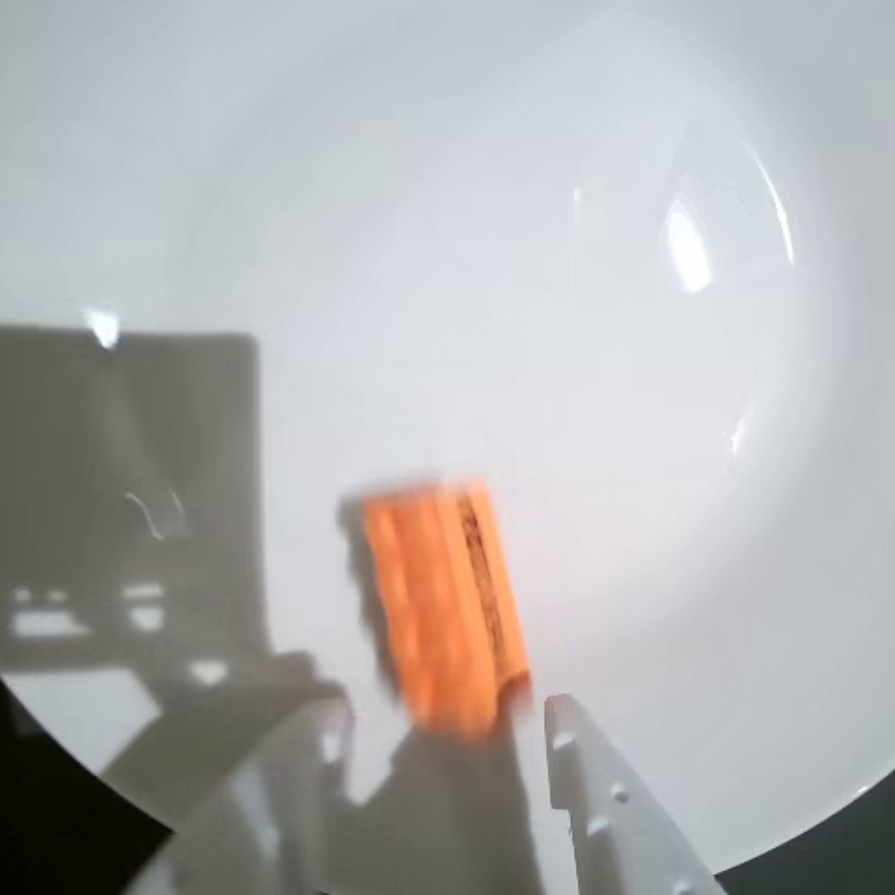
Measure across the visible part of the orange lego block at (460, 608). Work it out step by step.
Actual span ≈ 2.2 cm
Opposite edges: (385, 624), (513, 597)
Span in pixels = sqrt((513 - 385)^2 + (624 - 597)^2) = 131 px
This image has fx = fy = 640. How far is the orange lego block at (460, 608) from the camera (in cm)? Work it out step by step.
Depth = focal length * actual span / span in pixels = 640 * 2.2 / 131 = 10.7 cm
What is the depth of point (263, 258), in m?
0.13
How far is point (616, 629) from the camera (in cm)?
11.1
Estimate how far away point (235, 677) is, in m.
0.11
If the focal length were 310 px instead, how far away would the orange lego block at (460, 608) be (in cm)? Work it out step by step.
Depth = focal length * actual span / span in pixels = 310 * 2.2 / 131 = 5.2 cm
